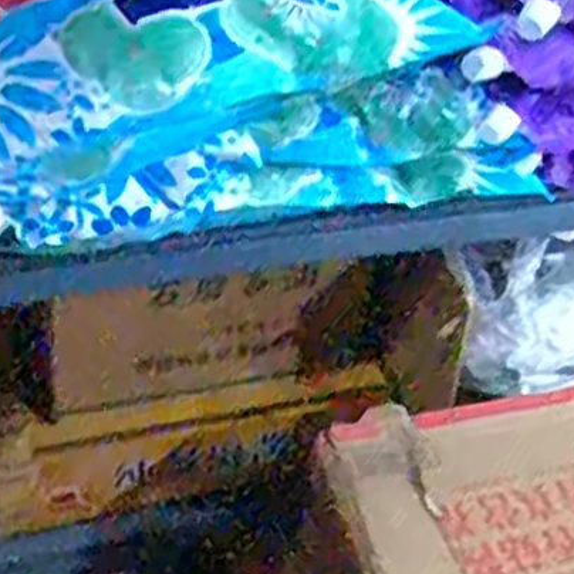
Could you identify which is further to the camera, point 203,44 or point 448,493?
point 448,493

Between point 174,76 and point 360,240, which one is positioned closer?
point 174,76

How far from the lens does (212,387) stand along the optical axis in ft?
3.293

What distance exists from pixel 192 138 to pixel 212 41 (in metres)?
0.074

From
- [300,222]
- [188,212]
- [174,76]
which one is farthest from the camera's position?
[300,222]

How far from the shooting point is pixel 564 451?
93.1 centimetres

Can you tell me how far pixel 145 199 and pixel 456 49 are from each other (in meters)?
0.255

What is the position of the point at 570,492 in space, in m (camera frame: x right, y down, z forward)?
(0.245, 0.177, 0.900)

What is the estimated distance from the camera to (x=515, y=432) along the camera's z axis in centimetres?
94.1

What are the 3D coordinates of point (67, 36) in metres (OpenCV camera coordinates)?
(-0.153, -0.175, 0.723)

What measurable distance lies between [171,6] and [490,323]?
1.353ft

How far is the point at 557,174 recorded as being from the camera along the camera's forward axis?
917 millimetres

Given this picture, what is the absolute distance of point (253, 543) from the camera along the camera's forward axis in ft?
3.089

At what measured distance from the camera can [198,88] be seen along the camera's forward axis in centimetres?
72.3

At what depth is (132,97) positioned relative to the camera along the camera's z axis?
707mm

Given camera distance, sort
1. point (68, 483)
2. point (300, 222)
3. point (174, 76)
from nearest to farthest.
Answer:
point (174, 76) < point (300, 222) < point (68, 483)

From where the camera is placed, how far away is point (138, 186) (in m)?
0.760

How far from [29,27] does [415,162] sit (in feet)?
1.063

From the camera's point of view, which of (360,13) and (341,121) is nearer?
(360,13)

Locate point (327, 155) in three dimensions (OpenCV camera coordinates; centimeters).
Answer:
(3.2, -10.4, 82.3)

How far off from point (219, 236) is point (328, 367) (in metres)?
0.187

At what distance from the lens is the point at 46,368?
1000 millimetres

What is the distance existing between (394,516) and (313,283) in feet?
0.706
